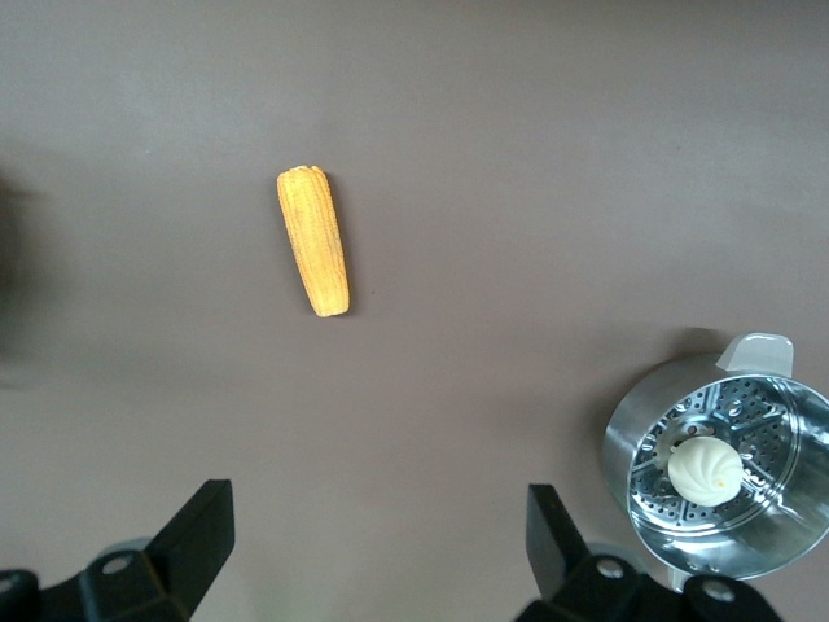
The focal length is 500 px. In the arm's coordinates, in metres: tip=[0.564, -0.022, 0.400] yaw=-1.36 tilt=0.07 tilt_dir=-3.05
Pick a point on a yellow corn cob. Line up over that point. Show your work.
Yellow corn cob: pixel (303, 191)
Where the gripper would land: (407, 301)
Offset right in the image: about -0.098 m
Offset up in the image: about 0.118 m
Image right, in the arm's axes = (cos(yaw), sin(yaw)) = (cos(-1.36), sin(-1.36)) = (0.209, -0.978)
Image up, in the arm's axes = (-sin(yaw), cos(yaw)) = (0.978, 0.209)
Move = offset right * image right + offset up * image up = -0.098 * (0.209, -0.978) + 0.118 * (0.978, 0.209) = (0.095, 0.121) m
Goal = tip + move = (0.564, -0.022) + (0.095, 0.121) = (0.659, 0.099) m
Length of the move = sqrt(0.095^2 + 0.121^2) = 0.154 m
Already lined up (within 0.02 m)? 0.154 >= 0.02, so no
